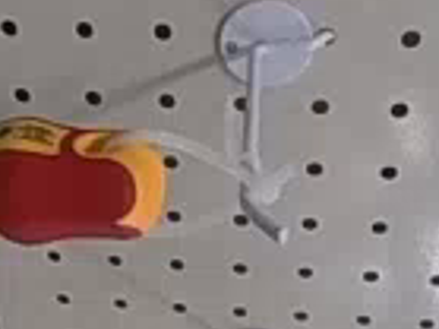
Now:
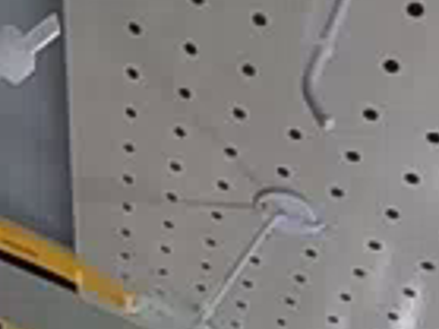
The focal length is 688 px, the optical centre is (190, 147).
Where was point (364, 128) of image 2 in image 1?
[308, 239]
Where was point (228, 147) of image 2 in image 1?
[176, 303]
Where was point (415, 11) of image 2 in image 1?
[320, 108]
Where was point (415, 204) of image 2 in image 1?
[382, 302]
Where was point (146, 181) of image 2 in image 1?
out of view
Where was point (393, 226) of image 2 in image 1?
out of view
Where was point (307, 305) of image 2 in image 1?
out of view
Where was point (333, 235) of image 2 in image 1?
out of view
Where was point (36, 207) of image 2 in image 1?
out of view
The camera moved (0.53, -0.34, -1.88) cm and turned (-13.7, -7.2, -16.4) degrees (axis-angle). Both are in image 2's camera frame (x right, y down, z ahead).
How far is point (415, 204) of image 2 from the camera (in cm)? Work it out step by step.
Match in image 1: (382, 302)
Lens distortion: small
Corrected for the turn = (382, 302) rotated by (13.7, 7.2, 16.4) degrees = (440, 200)
Parallax in x = 440 - 415 = 25 px
Pixels from centre = 440 - 190 = 250 px
Depth = (focal length · move right - pixels from centre · move ahead) / parallax = (688 · 0.53 - 250 · (-1.88)) / 25 = (364.64 - (-470)) / 25 = 834.64 / 25 = 33.4 cm
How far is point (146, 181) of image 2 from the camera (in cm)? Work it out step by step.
Match in image 1: out of view, so can't triangulate
Depth by eye ≈ 40.9 cm
